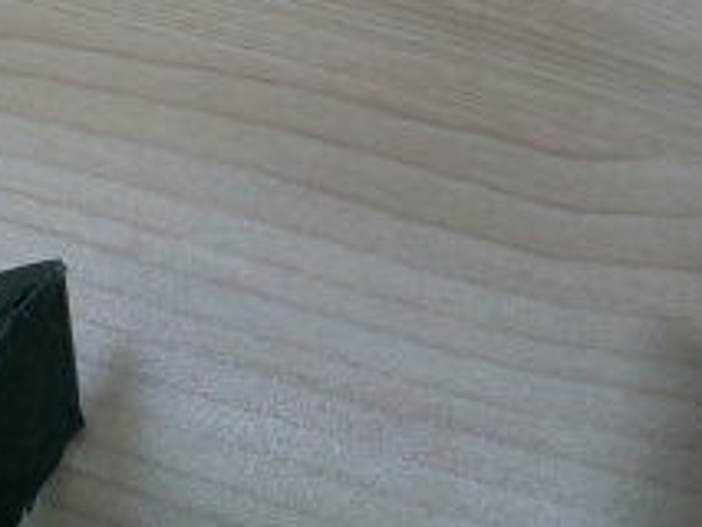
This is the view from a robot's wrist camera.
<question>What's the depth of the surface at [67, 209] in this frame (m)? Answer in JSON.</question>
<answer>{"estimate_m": 0.112}</answer>
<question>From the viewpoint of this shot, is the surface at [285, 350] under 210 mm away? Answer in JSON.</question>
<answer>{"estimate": true}</answer>
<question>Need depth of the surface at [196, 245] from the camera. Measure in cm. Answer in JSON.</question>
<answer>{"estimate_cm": 10.9}</answer>
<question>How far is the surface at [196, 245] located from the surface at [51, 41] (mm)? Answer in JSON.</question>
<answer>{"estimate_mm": 51}</answer>
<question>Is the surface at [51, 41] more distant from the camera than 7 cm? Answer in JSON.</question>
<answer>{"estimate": true}</answer>
